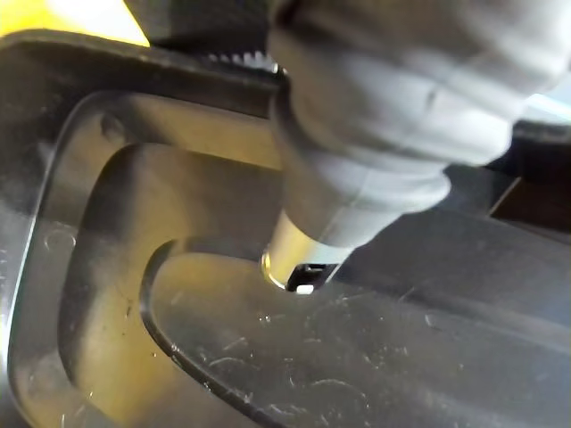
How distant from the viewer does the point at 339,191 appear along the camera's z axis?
0.061 m

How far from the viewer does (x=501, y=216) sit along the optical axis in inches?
4.25

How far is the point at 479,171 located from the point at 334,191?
72 mm

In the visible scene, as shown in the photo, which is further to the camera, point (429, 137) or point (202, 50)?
point (202, 50)

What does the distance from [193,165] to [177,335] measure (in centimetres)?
9.2

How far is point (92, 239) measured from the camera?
155 millimetres

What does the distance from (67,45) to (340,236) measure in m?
0.126

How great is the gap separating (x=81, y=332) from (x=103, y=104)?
130mm

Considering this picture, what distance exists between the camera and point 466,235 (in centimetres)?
11.3

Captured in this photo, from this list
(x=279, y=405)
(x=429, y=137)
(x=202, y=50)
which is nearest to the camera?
(x=429, y=137)

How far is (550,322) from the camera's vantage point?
11.2 cm

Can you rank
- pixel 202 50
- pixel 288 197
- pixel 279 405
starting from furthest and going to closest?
1. pixel 279 405
2. pixel 202 50
3. pixel 288 197

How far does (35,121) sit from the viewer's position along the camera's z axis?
0.427 ft

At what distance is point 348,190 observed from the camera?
0.197 ft

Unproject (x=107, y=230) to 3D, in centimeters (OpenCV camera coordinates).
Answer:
(-10.5, 0.5, 15.2)

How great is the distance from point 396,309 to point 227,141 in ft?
0.352

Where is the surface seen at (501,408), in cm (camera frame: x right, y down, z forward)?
(9.1, 8.1, 11.6)

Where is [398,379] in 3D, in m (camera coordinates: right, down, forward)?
(0.048, 0.073, 0.124)

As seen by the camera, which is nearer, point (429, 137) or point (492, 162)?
point (429, 137)

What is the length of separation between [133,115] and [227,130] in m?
0.050

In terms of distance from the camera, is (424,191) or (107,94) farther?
(107,94)

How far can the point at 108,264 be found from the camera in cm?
15.4

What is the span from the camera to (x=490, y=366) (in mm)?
116
